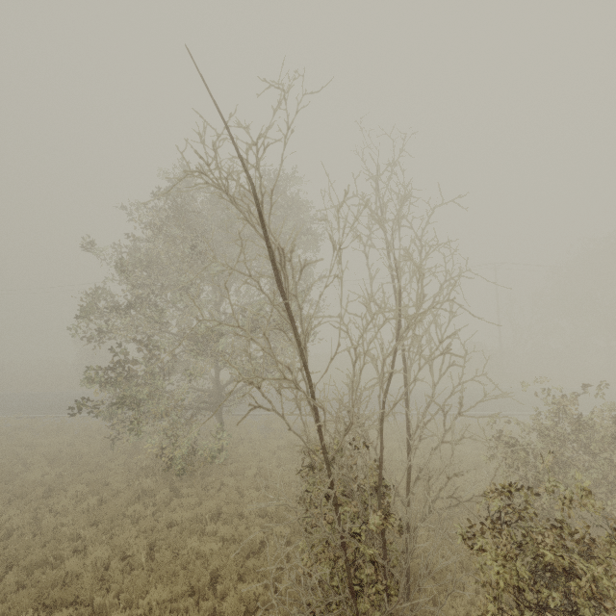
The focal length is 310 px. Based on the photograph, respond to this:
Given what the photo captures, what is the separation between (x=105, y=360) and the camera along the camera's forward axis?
35.0 meters

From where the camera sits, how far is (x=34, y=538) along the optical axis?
10086 millimetres

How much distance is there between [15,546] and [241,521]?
22.2 ft

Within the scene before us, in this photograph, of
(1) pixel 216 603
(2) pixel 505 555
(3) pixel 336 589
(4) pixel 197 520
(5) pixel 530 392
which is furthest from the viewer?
(5) pixel 530 392

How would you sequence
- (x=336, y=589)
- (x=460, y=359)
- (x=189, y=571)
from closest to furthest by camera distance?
(x=336, y=589)
(x=189, y=571)
(x=460, y=359)

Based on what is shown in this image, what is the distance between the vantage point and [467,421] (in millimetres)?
19062

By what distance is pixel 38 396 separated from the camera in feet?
90.6

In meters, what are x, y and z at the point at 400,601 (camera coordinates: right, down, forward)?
(1.70, 5.36, 5.64)

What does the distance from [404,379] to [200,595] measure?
763 centimetres

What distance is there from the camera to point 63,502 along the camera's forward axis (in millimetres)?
11039

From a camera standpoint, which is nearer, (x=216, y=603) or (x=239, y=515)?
(x=216, y=603)

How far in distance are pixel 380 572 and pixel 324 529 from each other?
258cm

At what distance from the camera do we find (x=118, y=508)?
1102 centimetres

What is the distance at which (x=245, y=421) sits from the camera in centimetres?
2052

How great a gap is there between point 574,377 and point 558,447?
87.4ft

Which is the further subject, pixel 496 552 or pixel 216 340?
pixel 216 340

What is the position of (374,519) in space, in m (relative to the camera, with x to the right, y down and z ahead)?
(1.24, 3.93, 5.73)

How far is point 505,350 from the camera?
34.3 metres

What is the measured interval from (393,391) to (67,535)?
22.4m

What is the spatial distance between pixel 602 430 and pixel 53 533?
1729 cm

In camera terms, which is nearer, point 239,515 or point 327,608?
point 327,608
